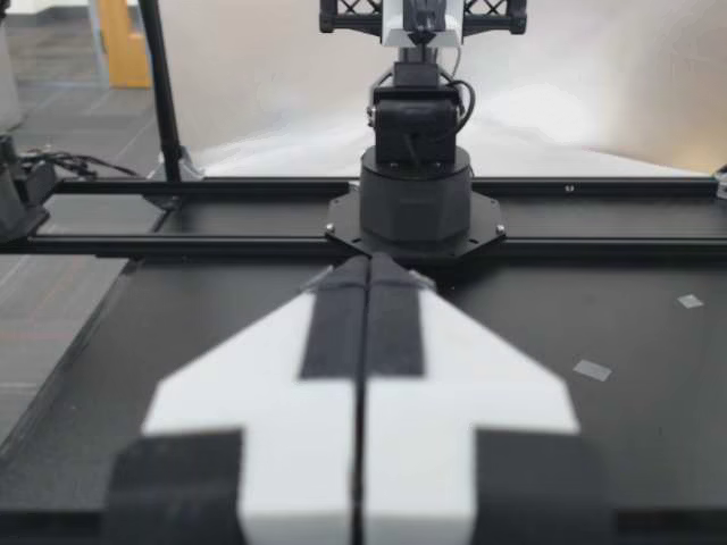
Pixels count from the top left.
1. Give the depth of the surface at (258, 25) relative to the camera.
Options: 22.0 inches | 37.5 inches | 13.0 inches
37.5 inches
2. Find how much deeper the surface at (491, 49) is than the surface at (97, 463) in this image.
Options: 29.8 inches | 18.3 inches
18.3 inches
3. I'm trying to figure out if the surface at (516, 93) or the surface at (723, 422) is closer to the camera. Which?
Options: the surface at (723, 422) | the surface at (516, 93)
the surface at (723, 422)
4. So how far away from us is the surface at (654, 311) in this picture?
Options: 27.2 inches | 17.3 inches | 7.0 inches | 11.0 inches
27.2 inches
